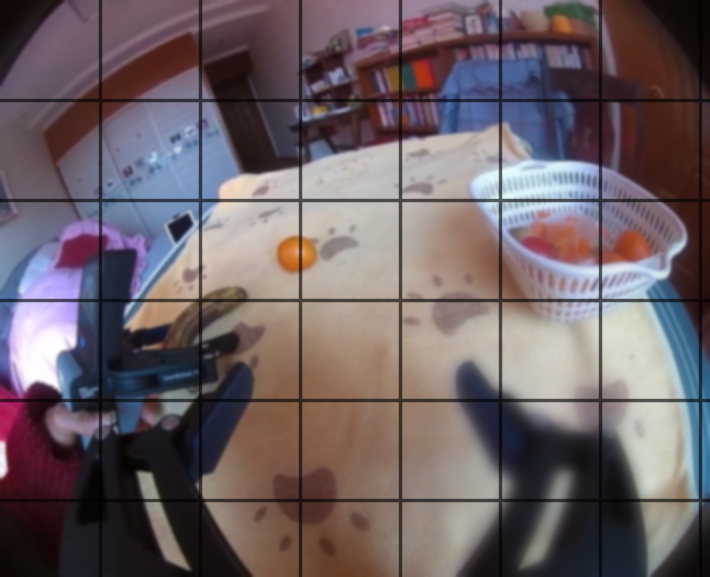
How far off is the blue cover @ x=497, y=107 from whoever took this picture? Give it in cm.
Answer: 80.9 cm
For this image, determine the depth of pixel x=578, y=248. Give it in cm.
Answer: 14.2 cm
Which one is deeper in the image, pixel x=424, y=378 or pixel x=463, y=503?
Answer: pixel x=424, y=378
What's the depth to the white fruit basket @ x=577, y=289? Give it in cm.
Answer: 11.0 cm
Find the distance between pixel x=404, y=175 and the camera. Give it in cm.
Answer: 39.5 cm
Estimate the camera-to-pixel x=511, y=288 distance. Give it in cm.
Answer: 19.9 cm
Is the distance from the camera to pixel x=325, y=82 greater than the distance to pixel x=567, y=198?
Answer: yes
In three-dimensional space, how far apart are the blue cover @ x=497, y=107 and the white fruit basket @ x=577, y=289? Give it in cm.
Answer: 112.8 cm
